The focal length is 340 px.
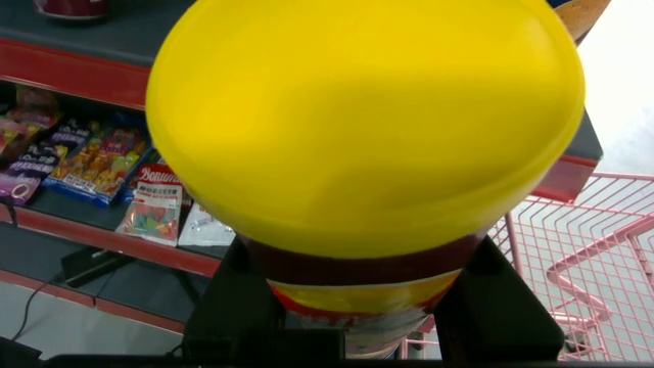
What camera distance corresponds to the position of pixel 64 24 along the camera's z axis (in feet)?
1.14

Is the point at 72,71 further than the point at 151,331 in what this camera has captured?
No

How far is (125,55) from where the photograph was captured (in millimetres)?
315

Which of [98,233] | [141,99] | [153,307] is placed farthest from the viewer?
[153,307]

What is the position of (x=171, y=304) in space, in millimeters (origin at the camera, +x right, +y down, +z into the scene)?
(-440, 341, 969)

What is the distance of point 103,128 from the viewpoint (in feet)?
2.59

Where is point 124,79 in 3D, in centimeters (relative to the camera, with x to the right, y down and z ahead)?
(-18.7, -10.0, 31.4)

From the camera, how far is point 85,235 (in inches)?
26.72

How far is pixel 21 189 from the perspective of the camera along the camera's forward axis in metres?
0.69

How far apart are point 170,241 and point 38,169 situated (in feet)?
1.18

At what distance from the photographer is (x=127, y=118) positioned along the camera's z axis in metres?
0.81

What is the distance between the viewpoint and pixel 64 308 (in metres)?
1.01

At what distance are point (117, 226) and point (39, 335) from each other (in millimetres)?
638

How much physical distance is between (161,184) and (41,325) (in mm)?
725

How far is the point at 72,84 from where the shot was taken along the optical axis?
328 millimetres

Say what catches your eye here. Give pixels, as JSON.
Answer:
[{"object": "pink wire cart", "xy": [603, 255]}]

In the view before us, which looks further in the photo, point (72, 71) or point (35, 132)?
point (35, 132)

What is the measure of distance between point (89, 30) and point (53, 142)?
58.6 centimetres
